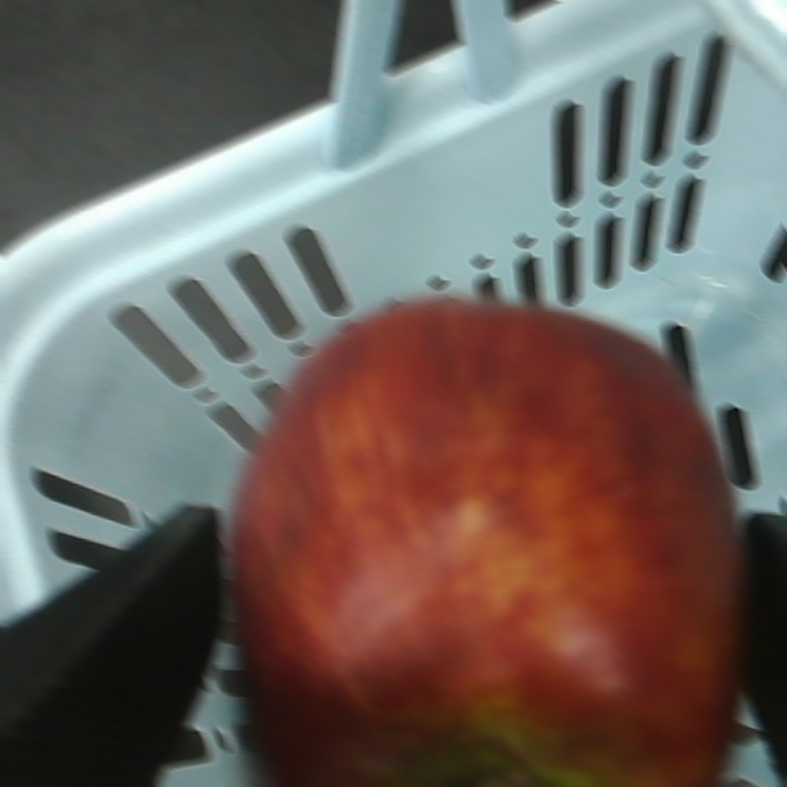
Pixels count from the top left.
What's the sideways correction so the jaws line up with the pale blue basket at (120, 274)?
left by 8.6cm
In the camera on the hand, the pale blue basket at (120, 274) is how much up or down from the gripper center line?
up by 2.0cm
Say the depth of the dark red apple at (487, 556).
~9.3cm
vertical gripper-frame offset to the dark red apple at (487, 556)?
up by 1.8cm
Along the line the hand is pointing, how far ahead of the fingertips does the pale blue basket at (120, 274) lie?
~8.9cm
